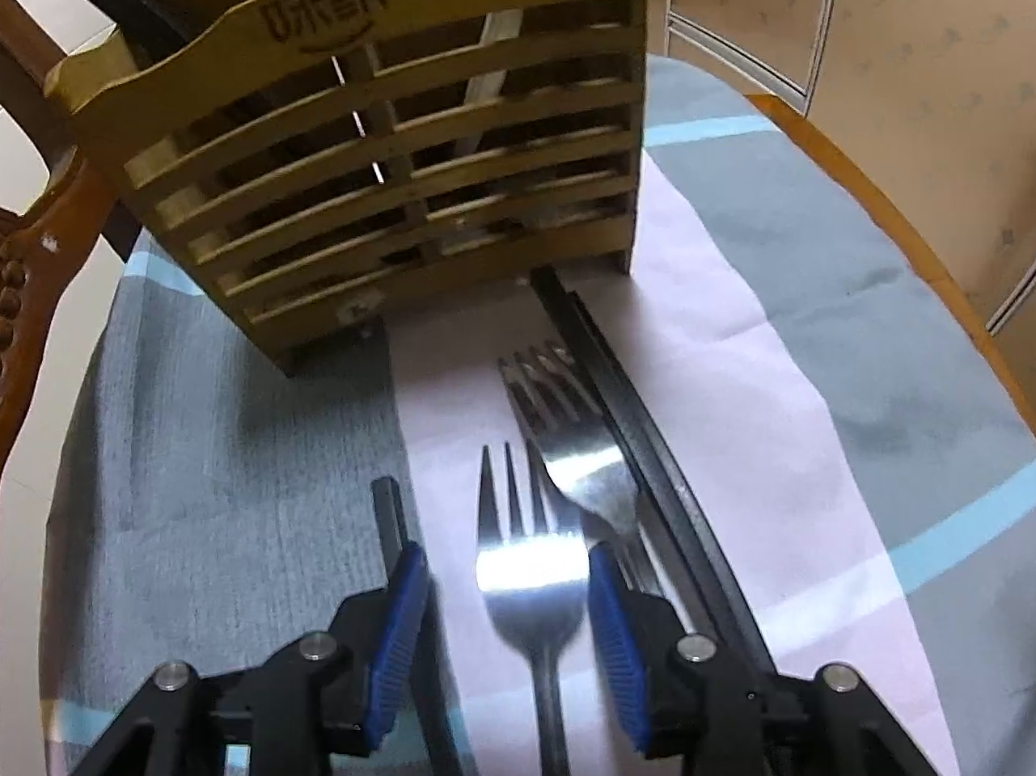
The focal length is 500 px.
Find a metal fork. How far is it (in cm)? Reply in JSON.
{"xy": [564, 422], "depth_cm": 13.8}
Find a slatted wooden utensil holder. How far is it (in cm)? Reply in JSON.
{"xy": [303, 123], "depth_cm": 9.6}
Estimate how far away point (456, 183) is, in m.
0.123
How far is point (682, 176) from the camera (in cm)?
18.7
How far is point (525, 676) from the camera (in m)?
0.113
